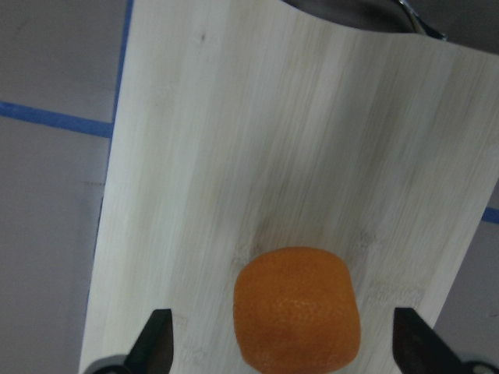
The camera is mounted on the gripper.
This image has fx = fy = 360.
Q1. What is the projected distance from the fingertips to the orange along the approach direction?
A) 2 cm B) 1 cm
A1. A) 2 cm

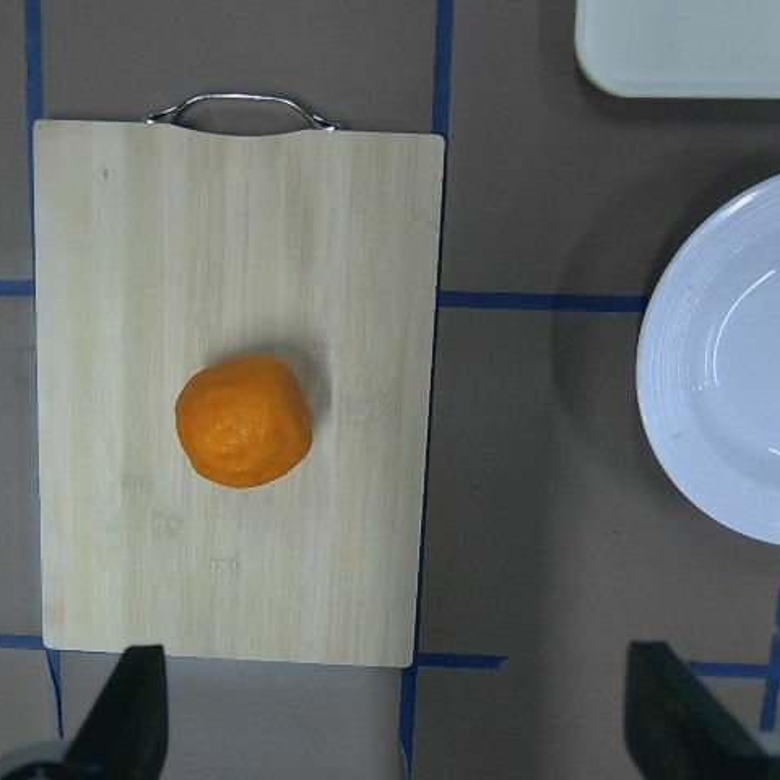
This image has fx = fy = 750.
Q2. What is the projected distance from the fingertips to the orange along the approach direction?
A) 35 cm B) 24 cm
A2. B) 24 cm

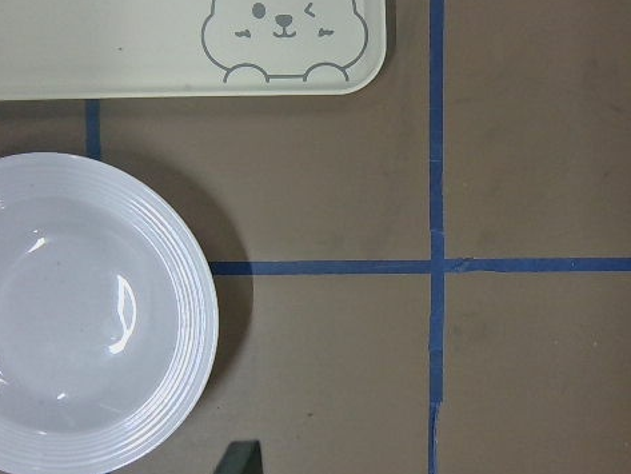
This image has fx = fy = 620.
Q3. What is the projected distance from the fingertips to the tray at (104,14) along the approach direction?
A) 59 cm B) 7 cm C) 29 cm D) 15 cm
A3. C) 29 cm

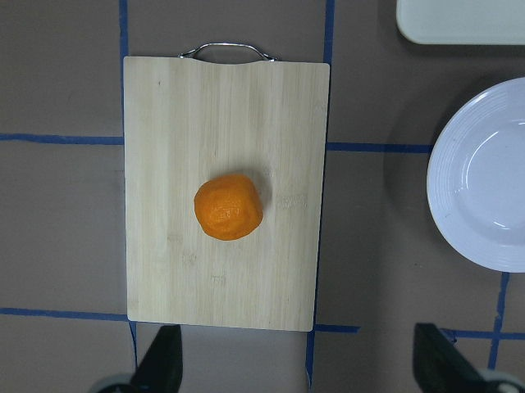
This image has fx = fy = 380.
Q4. What is the projected distance from the fingertips to the orange along the approach direction?
A) 12 cm B) 50 cm C) 102 cm D) 25 cm
A4. D) 25 cm

